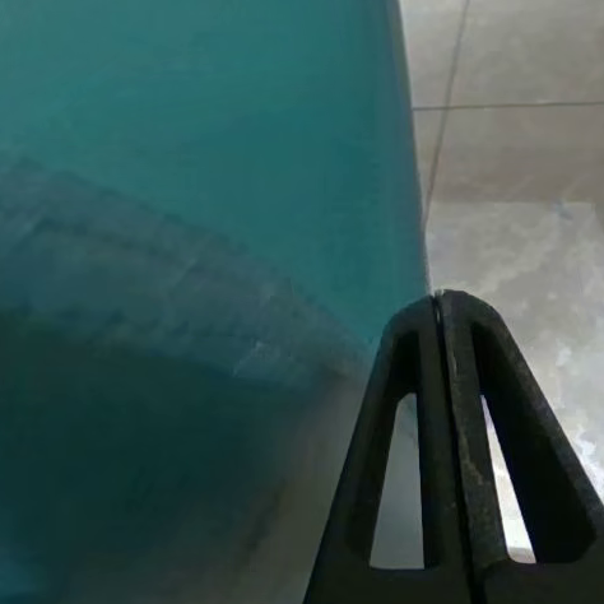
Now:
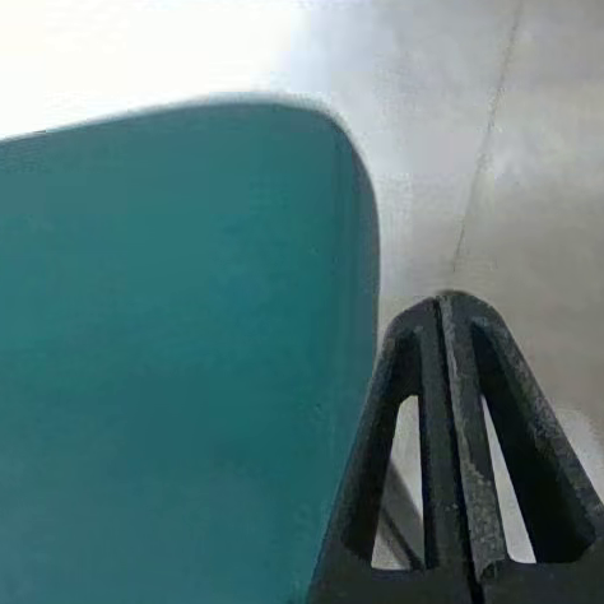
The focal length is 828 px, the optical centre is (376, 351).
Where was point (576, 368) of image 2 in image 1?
[581, 159]
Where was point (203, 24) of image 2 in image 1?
out of view
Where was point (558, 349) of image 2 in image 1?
[562, 141]
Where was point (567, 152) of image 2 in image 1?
out of view
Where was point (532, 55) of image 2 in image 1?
out of view
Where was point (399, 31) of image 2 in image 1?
out of view
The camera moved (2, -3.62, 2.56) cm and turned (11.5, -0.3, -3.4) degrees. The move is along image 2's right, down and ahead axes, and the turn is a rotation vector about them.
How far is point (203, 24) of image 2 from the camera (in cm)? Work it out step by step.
Match in image 1: out of view, so can't triangulate
Depth by eye ≈ 191.6 cm
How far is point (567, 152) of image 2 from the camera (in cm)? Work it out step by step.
Match in image 1: out of view, so can't triangulate
Depth by eye ≈ 132.5 cm
